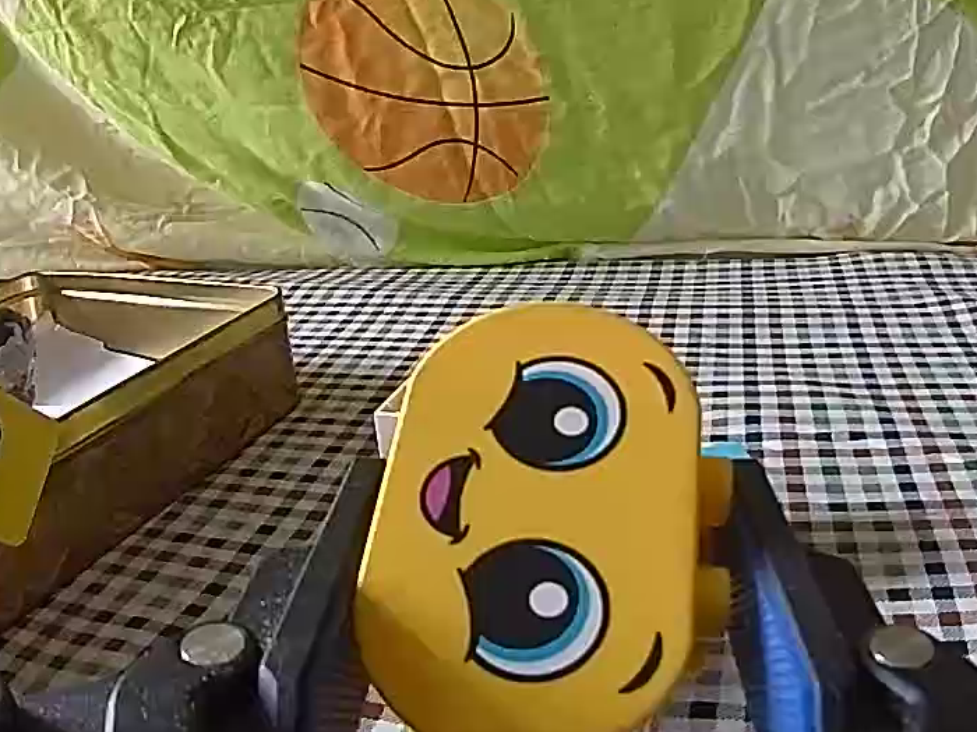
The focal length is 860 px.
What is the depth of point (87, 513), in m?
0.250
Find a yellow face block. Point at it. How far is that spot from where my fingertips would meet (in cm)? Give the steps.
Where the fingertips would meet: pixel (557, 495), depth ~ 12.9 cm
Yellow face block: pixel (536, 534), depth ~ 9.4 cm
Forward = object depth - fingertip depth = 9.4 - 12.9 = -3.5 cm
Right of the fingertips ~ -0.3 cm
Down from the fingertips ~ -0.5 cm
Straight-line distance = sqrt(forward**2 + right**2 + down**2) = sqrt((-3.5)**2 + (-0.3)**2 + (-0.5)**2) = 3.5 cm
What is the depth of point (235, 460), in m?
0.324
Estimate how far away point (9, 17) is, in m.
0.523
